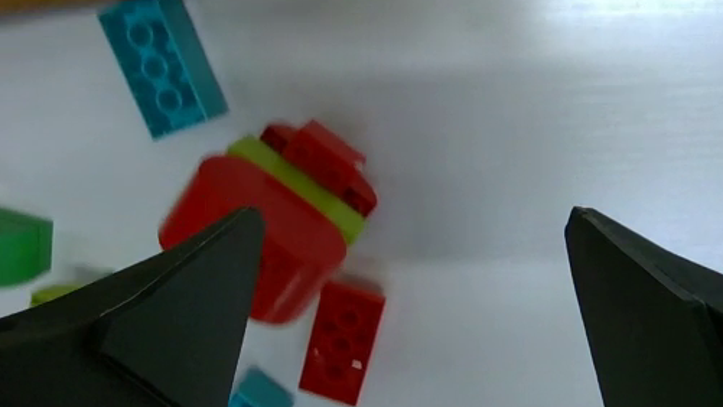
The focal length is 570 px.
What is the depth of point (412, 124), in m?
0.271
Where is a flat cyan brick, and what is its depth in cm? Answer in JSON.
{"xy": [165, 64], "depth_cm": 26.0}
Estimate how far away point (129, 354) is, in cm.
8.1
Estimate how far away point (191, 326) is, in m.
0.103
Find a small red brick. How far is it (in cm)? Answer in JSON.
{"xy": [339, 344], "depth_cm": 28.1}
